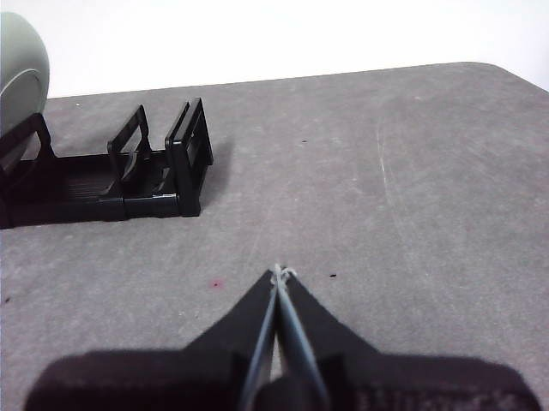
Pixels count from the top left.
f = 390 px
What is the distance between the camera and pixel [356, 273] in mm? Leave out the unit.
294
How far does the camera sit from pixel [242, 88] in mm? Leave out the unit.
696
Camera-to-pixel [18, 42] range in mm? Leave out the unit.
338
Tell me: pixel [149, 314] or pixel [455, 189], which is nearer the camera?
pixel [149, 314]
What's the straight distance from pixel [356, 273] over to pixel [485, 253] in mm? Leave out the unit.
103
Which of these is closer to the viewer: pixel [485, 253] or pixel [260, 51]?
pixel [485, 253]
